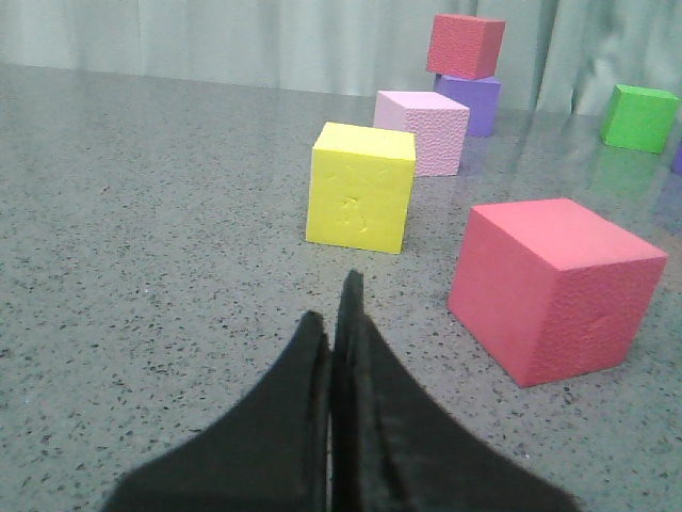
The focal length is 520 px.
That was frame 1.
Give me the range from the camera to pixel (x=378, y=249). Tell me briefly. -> Close to 32.4 centimetres.
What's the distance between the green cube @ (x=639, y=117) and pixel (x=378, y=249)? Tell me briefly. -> Roughly 43.5 centimetres.
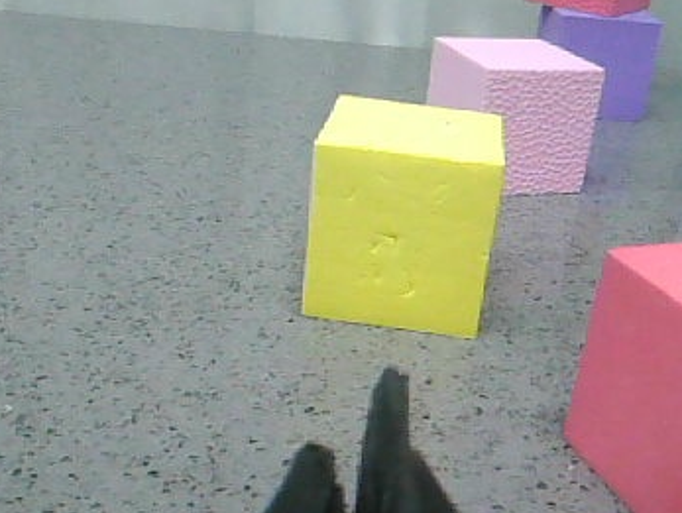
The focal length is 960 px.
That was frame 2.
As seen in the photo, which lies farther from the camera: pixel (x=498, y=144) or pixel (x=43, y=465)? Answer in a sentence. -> That's pixel (x=498, y=144).
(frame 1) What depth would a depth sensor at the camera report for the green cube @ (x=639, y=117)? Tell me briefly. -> 59.4 centimetres or so.
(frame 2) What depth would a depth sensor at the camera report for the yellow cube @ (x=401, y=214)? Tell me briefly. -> About 30.8 centimetres.
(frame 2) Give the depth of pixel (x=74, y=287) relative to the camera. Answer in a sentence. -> Its depth is about 33.3 centimetres.
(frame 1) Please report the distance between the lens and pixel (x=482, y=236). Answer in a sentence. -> That's 24.2 centimetres.
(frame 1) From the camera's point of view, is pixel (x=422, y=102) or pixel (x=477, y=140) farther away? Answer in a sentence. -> I'd go with pixel (x=477, y=140).
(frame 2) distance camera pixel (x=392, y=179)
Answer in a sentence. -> I'd say 30.4 centimetres.
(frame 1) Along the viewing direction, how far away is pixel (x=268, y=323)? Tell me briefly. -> Somewhere near 25.0 centimetres.
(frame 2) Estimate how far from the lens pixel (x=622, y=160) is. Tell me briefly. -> Looks like 52.3 centimetres.
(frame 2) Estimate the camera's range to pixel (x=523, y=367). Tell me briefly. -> 30.8 centimetres, roughly.
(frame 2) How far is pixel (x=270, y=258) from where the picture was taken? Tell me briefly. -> Roughly 36.8 centimetres from the viewpoint.
